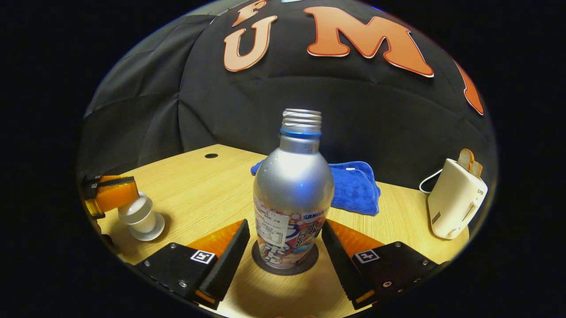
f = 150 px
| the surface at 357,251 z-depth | 0.074 meters |
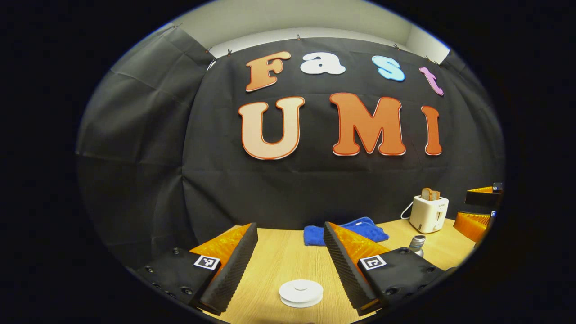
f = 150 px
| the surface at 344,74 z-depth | 0.567 meters |
